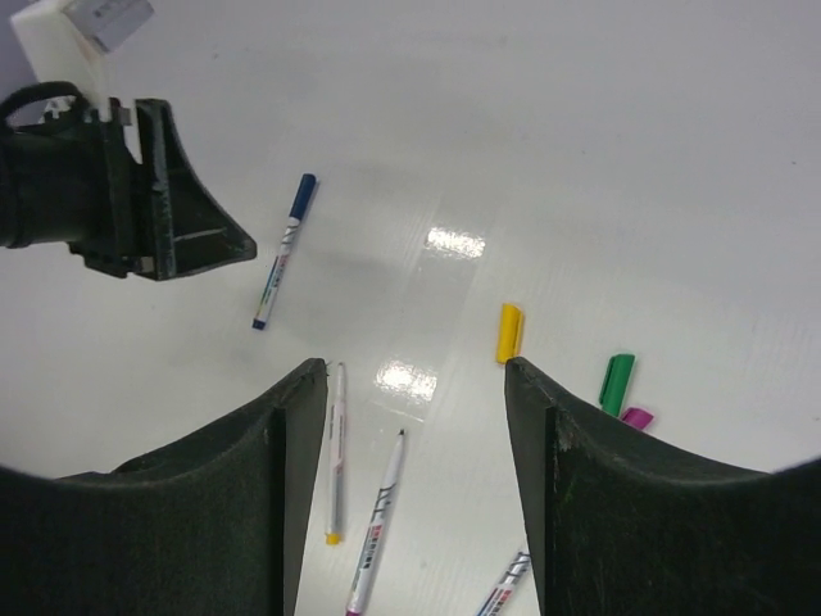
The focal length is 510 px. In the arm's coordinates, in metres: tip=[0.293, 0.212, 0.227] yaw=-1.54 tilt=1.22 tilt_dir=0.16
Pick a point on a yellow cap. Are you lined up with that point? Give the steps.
Yellow cap: pixel (511, 324)
Going straight down, the gripper lands at: (521, 425)
Error right in the picture ≈ -0.002 m
Error up in the picture ≈ 0.068 m
Picture right, in the arm's axes = (cos(yaw), sin(yaw)) = (cos(-1.54), sin(-1.54)) = (0.031, -1.000)
Picture up, in the arm's axes = (-sin(yaw), cos(yaw)) = (1.000, 0.031)
Move = error right · picture right + error up · picture up = -0.002 · (0.031, -1.000) + 0.068 · (1.000, 0.031) = (0.068, 0.004) m
Goal = tip + move = (0.293, 0.212) + (0.068, 0.004) = (0.361, 0.216) m
Distance to move = √(0.068² + 0.004²) = 0.068 m
Lined up (within 0.02 m)? 0.068 ≥ 0.02, so no
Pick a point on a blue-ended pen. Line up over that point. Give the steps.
Blue-ended pen: pixel (309, 180)
Going straight down, the gripper lands at: (521, 425)
Error right in the picture ≈ -0.167 m
Error up in the picture ≈ 0.212 m
Picture right, in the arm's axes = (cos(yaw), sin(yaw)) = (cos(-1.54), sin(-1.54)) = (0.031, -1.000)
Picture up, in the arm's axes = (-sin(yaw), cos(yaw)) = (1.000, 0.031)
Move = error right · picture right + error up · picture up = -0.167 · (0.031, -1.000) + 0.212 · (1.000, 0.031) = (0.207, 0.174) m
Goal = tip + move = (0.293, 0.212) + (0.207, 0.174) = (0.500, 0.386) m
Distance to move = √(0.207² + 0.174²) = 0.270 m
Lined up already (within 0.02 m)? 0.270 ≥ 0.02, so no
